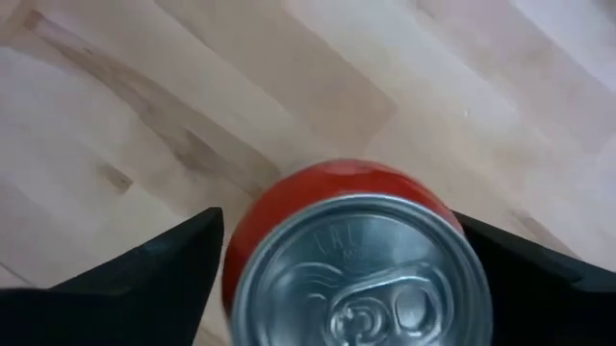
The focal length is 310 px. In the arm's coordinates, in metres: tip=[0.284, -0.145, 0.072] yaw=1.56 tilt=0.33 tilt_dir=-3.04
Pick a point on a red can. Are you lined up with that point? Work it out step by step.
Red can: at (337, 179)
Where the gripper would land: (336, 223)
Gap right in the image ≈ -0.002 m
Gap up in the image ≈ 0.018 m
Image right, in the arm's axes = (cos(yaw), sin(yaw)) = (cos(1.56), sin(1.56)) = (0.011, 1.000)
Image up, in the arm's axes = (-sin(yaw), cos(yaw)) = (-1.000, 0.011)
Move = gap right × image right + gap up × image up = -0.002 × (0.011, 1.000) + 0.018 × (-1.000, 0.011) = (-0.018, -0.002) m
Target = tip + move = (0.284, -0.145) + (-0.018, -0.002) = (0.266, -0.147) m
Length of the move = √((-0.018)² + (-0.002)²) = 0.018 m
Lined up (within 0.02 m)? 0.018 < 0.02, so yes
